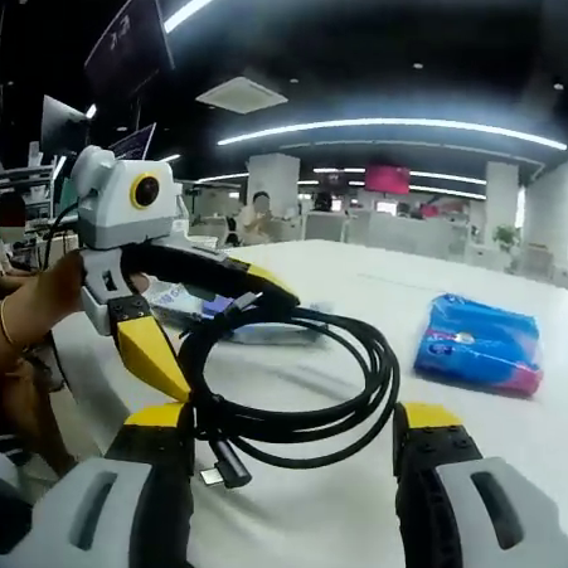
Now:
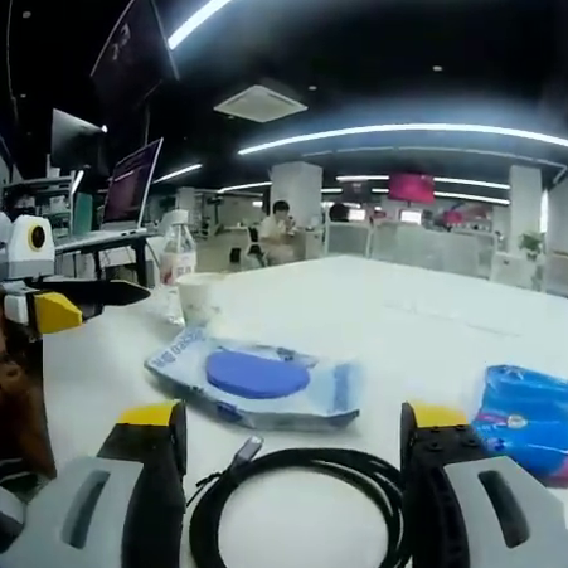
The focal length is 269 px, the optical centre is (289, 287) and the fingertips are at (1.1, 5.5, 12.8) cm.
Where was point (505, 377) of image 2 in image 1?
[450, 302]
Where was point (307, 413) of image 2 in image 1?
[287, 331]
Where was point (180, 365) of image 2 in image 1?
[178, 303]
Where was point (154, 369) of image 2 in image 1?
[156, 305]
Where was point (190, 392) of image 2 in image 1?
[190, 317]
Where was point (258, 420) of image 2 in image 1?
[248, 335]
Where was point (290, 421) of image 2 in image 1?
[273, 336]
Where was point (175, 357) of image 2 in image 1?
[173, 298]
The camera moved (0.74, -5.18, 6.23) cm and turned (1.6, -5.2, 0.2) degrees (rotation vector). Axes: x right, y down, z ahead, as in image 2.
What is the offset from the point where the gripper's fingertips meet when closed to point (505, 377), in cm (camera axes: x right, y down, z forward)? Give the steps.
Match in image 1: (450, 302)
Lens distortion: too large to triangulate
Estimated depth ≈ 15.9 cm
Right of the camera ≈ 17.8 cm
Down from the camera ≈ 7.5 cm
Offset = (right, down, depth) − fingertips = (17.8, 7.5, 15.9) − (1.1, 5.5, 12.8) = (16.7, 2.0, 3.1) cm
Would the fingertips close on that exact spot? no
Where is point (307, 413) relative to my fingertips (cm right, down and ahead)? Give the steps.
Match in image 1: (287, 331)
Lens distortion: too large to triangulate
Estimated depth ≈ 19.3 cm
Right of the camera ≈ 1.4 cm
Down from the camera ≈ 9.9 cm
Offset = (right, down, depth) − fingertips = (1.4, 9.9, 19.3) − (1.1, 5.5, 12.8) = (0.3, 4.4, 6.5) cm
Would the fingertips close on that exact spot? no
